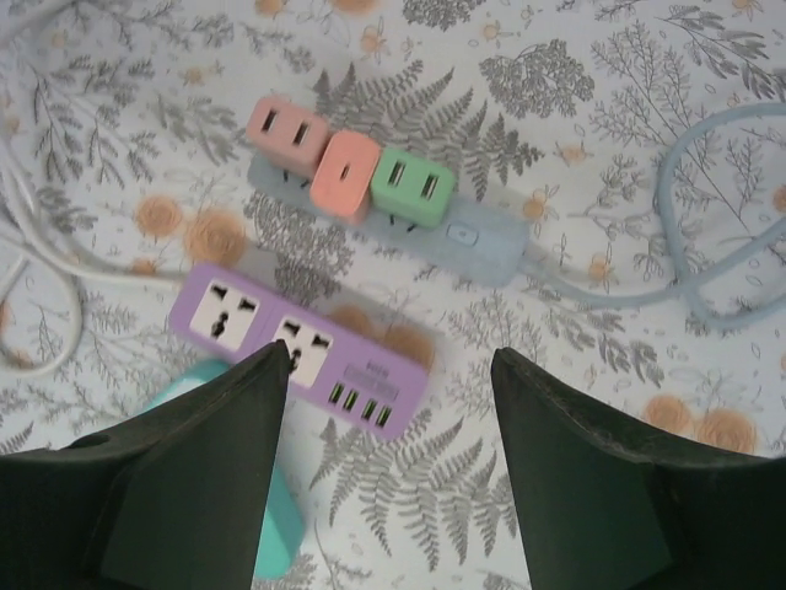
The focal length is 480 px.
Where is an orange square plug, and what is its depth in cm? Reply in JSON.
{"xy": [346, 176], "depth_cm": 25.2}
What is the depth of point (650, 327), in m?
0.315
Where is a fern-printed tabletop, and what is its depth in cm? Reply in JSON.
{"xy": [602, 371], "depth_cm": 31.5}
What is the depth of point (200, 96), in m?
0.324
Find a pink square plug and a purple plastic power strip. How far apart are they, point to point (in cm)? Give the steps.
Pink square plug: pixel (285, 133), depth ≈ 24.9 cm
Purple plastic power strip: pixel (246, 314), depth ≈ 29.1 cm
Gap across the image ≈ 10.1 cm
Depth gap = 29.1 - 24.9 = 4.2 cm
Straight-line distance = √(gap across the image² + depth gap²) = √(10.1² + 4.2²) = 10.9 cm
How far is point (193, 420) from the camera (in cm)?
8.5
